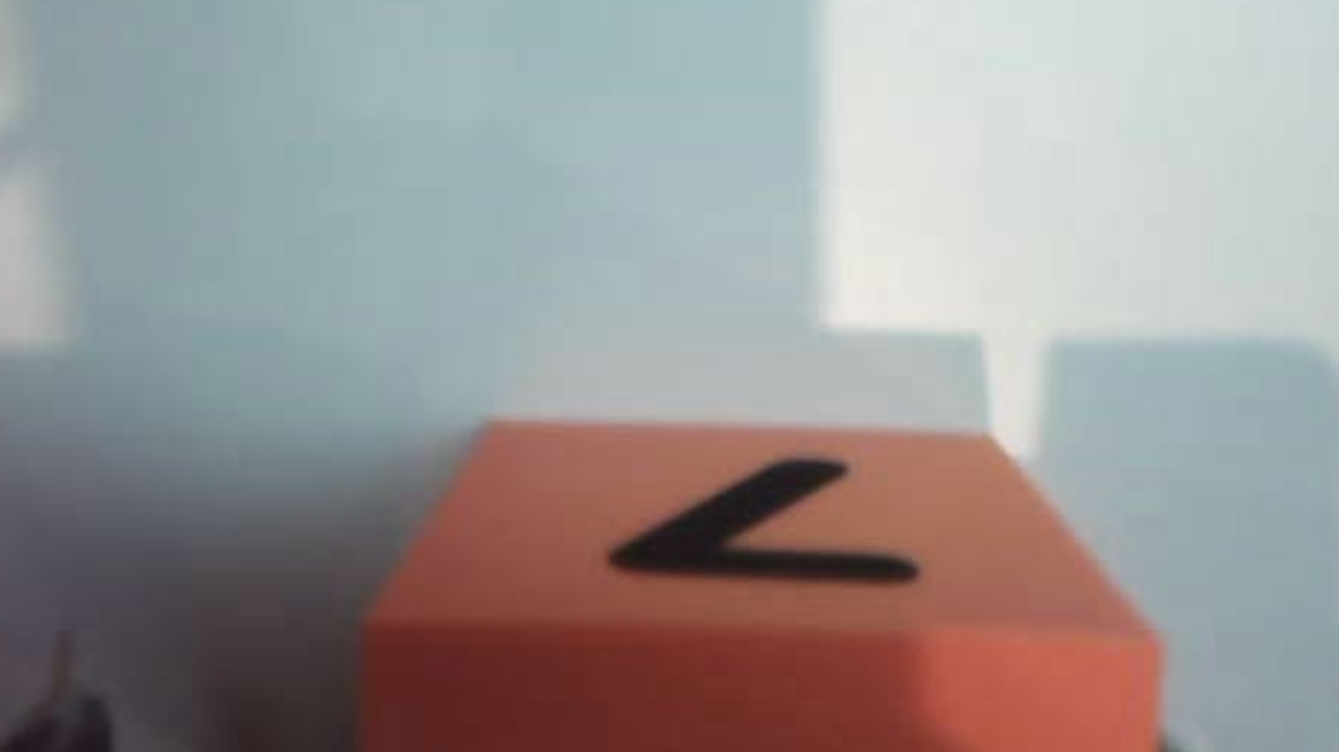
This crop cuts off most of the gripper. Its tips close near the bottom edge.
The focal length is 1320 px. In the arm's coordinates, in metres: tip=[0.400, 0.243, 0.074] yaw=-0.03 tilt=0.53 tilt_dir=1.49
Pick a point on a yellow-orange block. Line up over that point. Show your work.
Yellow-orange block: pixel (686, 663)
Where the gripper would land: (596, 721)
Offset right in the image ≈ 0.006 m
Offset up in the image ≈ 0.009 m
Image right, in the arm's axes = (cos(yaw), sin(yaw)) = (cos(-0.03), sin(-0.03)) = (1.000, -0.030)
Image up, in the arm's axes = (-sin(yaw), cos(yaw)) = (0.030, 1.000)
Move = offset right * image right + offset up * image up = 0.006 * (1.000, -0.030) + 0.009 * (0.030, 1.000) = (0.006, 0.009) m
Goal = tip + move = (0.400, 0.243) + (0.006, 0.009) = (0.406, 0.252) m
Length of the move = sqrt(0.006^2 + 0.009^2) = 0.011 m
Lined up before the move (within 0.02 m)? 0.011 < 0.02, so yes
